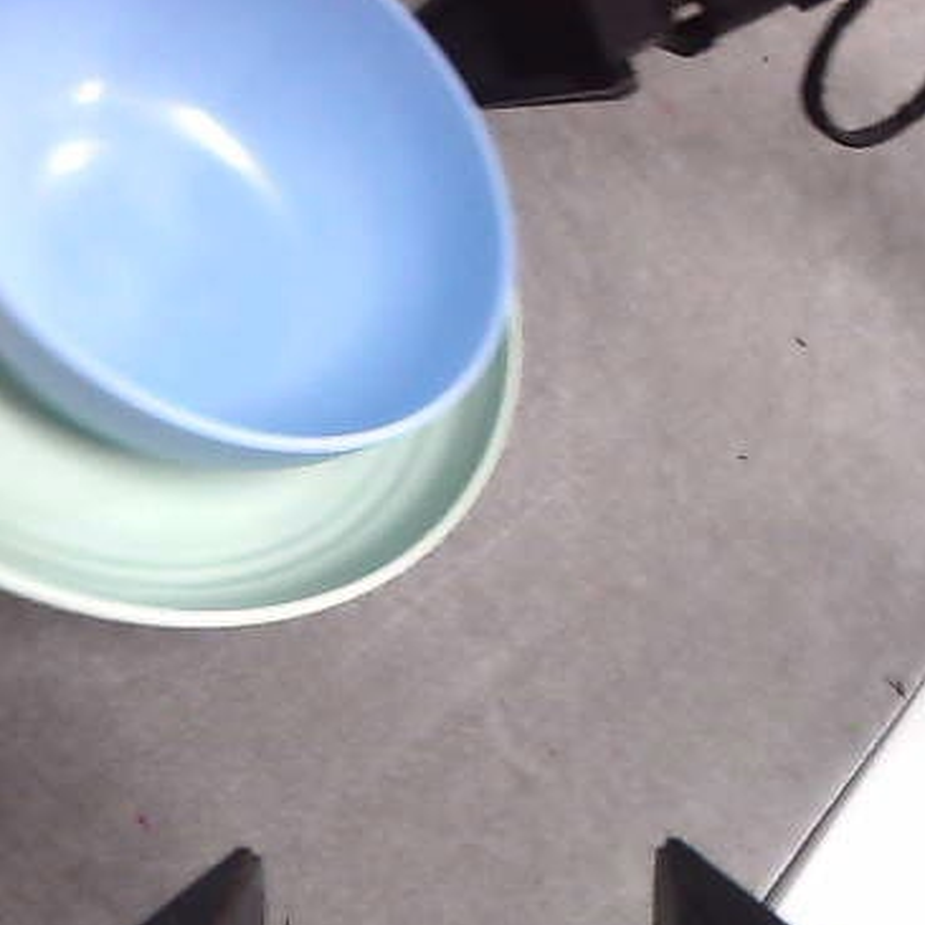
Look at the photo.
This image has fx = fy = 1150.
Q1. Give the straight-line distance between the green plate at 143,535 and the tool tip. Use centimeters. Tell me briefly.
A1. Around 22.1 centimetres, I'd say.

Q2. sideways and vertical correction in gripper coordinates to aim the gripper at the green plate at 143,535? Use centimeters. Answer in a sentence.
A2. Shift 9.0 centimetres left and 2.4 centimetres down.

